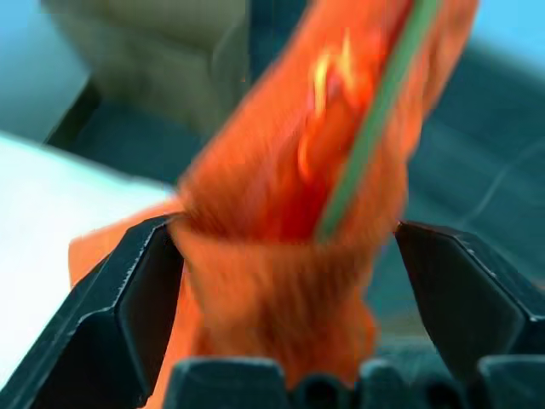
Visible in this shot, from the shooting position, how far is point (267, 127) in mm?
97

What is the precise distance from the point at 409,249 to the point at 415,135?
33 millimetres

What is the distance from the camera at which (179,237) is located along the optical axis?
83 mm

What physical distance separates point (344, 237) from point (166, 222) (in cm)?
4.5

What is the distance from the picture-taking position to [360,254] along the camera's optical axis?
0.083 m

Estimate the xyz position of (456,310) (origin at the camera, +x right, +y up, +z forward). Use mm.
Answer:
(41, -24, 75)

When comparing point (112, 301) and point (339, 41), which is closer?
point (112, 301)

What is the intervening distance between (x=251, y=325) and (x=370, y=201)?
4.4 centimetres

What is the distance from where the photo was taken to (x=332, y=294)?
8.1 centimetres

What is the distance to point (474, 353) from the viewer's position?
6.9 centimetres

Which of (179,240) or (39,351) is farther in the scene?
(179,240)

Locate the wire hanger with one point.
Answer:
[375, 128]

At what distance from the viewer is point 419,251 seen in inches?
3.45

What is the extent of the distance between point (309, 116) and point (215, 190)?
3.4 cm

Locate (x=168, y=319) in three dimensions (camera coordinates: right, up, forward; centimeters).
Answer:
(-2.4, -2.7, 7.8)

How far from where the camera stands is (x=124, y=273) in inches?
2.63

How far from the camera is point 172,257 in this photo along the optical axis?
84 mm

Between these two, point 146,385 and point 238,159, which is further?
point 238,159
